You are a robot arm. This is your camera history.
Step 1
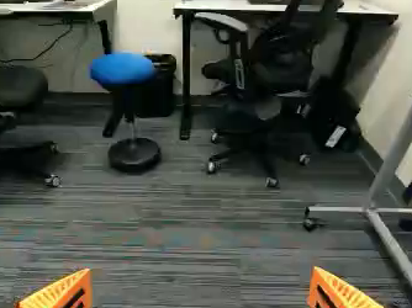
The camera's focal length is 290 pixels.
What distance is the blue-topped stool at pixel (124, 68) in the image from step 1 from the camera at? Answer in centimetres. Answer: 147 centimeters.
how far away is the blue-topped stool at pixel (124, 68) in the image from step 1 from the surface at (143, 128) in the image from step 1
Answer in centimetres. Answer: 79 centimeters.
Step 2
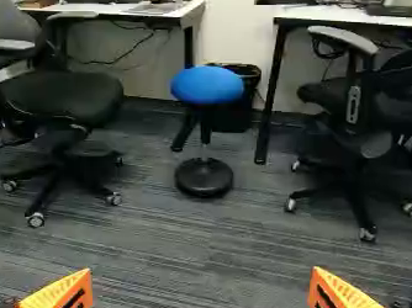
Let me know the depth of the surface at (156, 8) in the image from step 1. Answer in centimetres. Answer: 230 centimeters.
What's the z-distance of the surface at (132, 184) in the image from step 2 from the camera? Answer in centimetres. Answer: 163 centimeters.
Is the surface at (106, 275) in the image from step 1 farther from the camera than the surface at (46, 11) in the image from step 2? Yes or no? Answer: No.
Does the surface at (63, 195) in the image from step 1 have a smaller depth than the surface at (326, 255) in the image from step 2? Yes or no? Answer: No.
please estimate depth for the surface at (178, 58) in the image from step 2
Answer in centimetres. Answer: 229 centimeters.
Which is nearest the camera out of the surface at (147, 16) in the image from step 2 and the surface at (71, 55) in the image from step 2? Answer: The surface at (147, 16) in the image from step 2.
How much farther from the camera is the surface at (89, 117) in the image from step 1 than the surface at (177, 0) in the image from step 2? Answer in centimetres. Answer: 39 centimeters.
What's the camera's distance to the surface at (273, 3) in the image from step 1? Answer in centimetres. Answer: 193 centimeters.
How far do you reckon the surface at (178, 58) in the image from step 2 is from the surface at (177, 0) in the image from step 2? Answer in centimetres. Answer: 40 centimeters.
